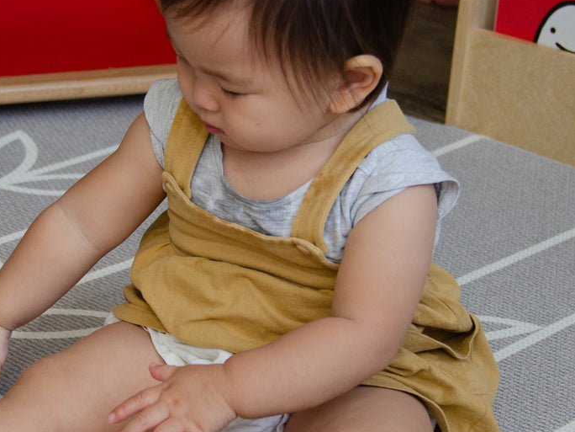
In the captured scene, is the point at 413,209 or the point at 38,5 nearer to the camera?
the point at 413,209

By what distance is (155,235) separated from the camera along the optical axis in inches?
33.0

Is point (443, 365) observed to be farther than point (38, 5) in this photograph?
No

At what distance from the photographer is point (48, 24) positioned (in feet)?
4.67

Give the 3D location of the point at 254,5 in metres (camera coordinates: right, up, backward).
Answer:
(-0.02, 0.12, -0.64)

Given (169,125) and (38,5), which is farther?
(38,5)

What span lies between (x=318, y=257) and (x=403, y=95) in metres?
0.78

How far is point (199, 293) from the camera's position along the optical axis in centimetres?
76

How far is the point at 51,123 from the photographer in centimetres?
132

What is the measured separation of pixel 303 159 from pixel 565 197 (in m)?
0.54

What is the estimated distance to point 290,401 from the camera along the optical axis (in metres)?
0.66

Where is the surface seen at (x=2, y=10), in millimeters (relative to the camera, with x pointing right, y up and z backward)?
(-354, 255, -1413)

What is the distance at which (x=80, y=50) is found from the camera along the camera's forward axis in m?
1.41

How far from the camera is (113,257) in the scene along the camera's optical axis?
1.02 metres

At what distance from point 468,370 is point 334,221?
16 centimetres

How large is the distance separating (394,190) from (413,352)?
126 mm

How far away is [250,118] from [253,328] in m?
0.15

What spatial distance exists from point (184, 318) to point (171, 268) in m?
0.04

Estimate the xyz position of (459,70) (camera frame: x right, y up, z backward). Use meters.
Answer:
(0.20, 0.17, -1.36)

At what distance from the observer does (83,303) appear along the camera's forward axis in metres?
0.95

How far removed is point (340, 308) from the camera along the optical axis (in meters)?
0.69
